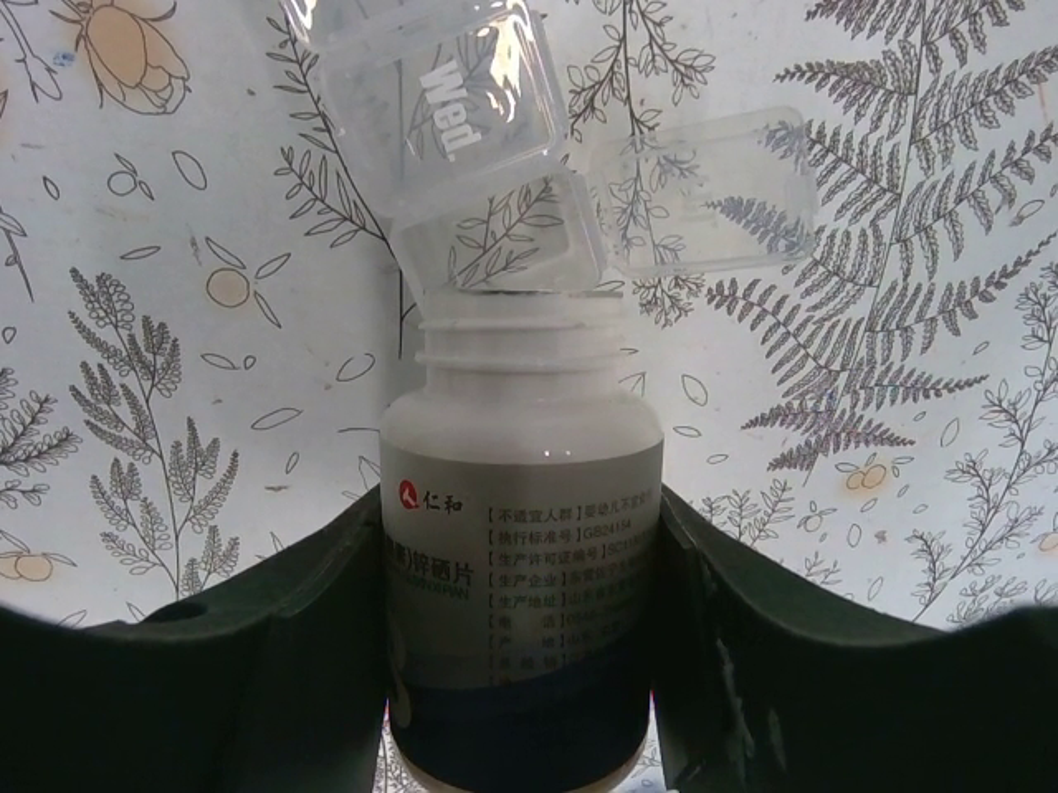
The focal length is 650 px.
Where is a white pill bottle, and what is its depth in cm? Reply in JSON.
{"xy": [523, 458], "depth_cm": 9.4}
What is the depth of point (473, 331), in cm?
9.9
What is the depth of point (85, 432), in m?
0.15
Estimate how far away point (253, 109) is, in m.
0.13
